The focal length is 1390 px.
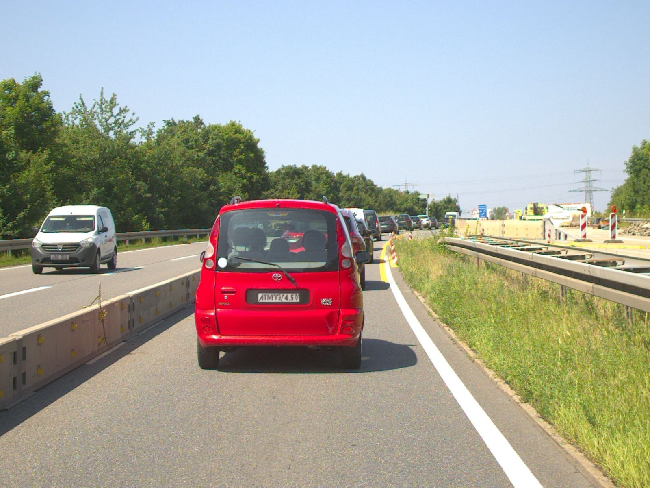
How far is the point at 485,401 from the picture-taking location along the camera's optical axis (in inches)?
446

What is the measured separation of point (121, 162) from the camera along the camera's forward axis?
72.8 m

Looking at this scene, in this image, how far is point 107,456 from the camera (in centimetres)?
880

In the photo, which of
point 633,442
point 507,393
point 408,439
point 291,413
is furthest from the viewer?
point 507,393

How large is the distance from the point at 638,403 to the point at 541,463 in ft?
2.87

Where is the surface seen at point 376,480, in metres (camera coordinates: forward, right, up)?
(8.07, 0.30, -1.36)

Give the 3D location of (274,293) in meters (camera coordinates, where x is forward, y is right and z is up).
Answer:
(13.02, -0.47, -0.46)

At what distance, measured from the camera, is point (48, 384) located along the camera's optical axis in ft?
38.8

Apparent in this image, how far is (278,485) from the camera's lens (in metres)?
7.85

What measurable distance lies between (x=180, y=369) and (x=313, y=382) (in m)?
1.64

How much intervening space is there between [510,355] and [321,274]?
1.91 metres

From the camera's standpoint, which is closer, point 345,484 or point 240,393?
point 345,484

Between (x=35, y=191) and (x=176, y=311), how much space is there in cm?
3628

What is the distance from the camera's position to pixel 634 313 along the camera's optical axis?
13.1m

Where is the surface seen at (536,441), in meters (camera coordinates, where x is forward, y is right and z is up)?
(9.28, 1.41, -1.30)

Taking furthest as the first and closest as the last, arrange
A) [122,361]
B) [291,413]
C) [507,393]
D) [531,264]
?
[531,264] → [122,361] → [507,393] → [291,413]

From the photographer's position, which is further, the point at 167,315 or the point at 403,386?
the point at 167,315

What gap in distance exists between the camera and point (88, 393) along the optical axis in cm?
1188

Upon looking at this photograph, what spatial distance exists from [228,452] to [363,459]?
89 centimetres

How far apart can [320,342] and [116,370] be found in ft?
6.88

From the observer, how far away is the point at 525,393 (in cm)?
1140

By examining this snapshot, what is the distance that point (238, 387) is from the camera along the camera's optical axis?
40.0 ft

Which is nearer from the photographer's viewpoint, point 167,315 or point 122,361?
point 122,361
